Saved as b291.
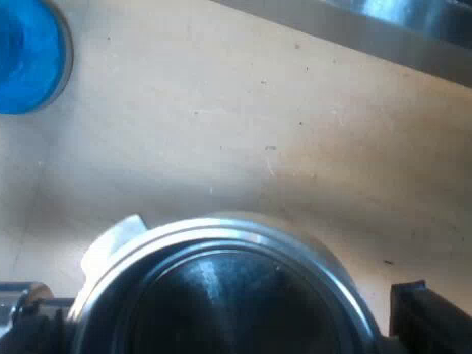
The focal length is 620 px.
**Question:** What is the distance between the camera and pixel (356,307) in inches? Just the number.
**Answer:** 4.1

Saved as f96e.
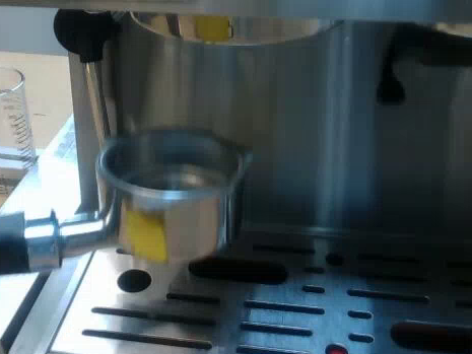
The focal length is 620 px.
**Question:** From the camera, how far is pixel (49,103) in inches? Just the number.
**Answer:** 24.8

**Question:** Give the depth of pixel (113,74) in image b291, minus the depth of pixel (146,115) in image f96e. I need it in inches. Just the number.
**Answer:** -3.7

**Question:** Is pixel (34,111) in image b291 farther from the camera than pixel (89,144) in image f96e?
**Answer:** no

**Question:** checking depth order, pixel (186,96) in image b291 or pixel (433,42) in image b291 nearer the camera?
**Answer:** pixel (433,42) in image b291

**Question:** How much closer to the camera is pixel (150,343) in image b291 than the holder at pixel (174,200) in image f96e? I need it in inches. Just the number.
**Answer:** 4.9

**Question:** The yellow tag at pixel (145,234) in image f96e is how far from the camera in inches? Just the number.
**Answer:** 10.0

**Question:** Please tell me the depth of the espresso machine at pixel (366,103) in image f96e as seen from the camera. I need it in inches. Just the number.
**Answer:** 13.1

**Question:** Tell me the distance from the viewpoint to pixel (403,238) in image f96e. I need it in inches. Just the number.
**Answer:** 14.7

